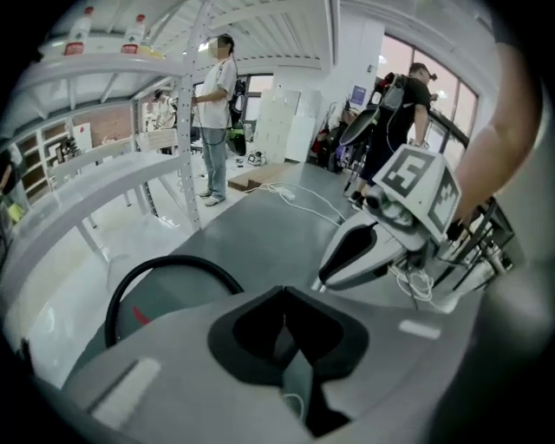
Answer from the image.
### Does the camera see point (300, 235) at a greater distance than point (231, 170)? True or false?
false

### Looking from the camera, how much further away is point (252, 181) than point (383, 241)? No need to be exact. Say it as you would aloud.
one hundred fifty-two centimetres

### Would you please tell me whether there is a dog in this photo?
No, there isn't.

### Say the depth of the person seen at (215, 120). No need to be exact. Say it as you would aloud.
ninety-seven centimetres

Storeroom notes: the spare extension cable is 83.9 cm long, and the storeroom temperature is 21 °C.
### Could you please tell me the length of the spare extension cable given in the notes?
83.9 cm

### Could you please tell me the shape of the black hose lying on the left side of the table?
It is bent into a curved arch.

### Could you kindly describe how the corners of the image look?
Dark, with heavy vignetting.

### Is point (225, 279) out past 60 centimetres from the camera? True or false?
false

